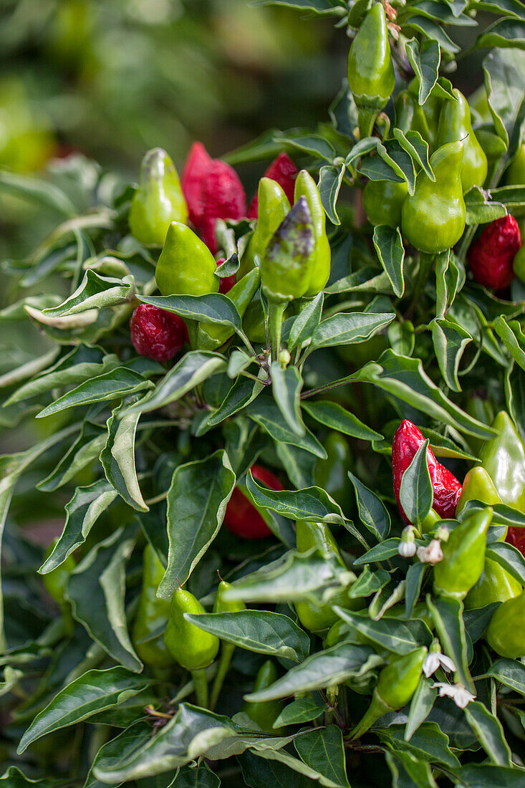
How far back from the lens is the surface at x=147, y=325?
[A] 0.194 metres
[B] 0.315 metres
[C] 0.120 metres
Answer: B
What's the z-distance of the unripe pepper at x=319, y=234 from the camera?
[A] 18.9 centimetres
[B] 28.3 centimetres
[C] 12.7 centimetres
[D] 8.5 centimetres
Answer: B
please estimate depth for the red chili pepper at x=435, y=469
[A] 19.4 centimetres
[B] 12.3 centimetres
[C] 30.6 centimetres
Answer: C
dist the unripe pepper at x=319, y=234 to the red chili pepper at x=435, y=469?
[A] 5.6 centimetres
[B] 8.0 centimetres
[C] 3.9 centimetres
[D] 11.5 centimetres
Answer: B
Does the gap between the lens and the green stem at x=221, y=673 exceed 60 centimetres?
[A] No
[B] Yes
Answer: A
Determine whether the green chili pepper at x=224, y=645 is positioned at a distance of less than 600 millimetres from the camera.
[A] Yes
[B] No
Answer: A
